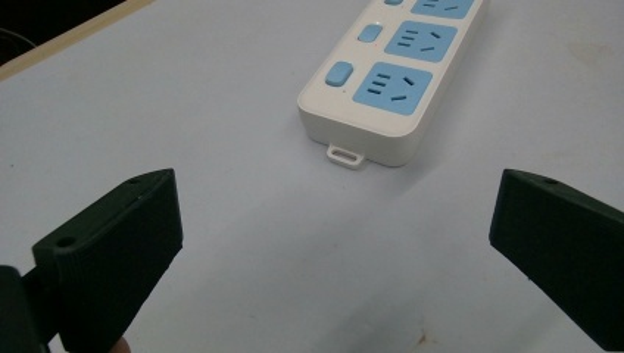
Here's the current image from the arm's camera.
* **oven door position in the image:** not in this picture
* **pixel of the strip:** column 381, row 81
